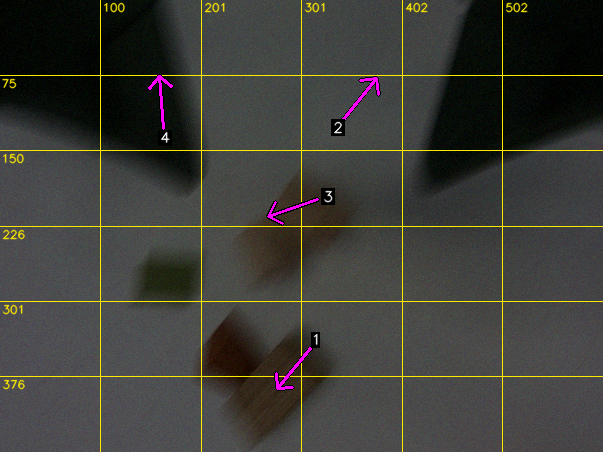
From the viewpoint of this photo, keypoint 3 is 201 mm away.
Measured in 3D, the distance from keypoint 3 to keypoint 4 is 105 mm.
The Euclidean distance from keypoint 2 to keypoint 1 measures 184 mm.
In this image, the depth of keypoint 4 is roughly 107 mm.
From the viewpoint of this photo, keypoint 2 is 212 mm away.
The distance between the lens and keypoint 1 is 201 mm.
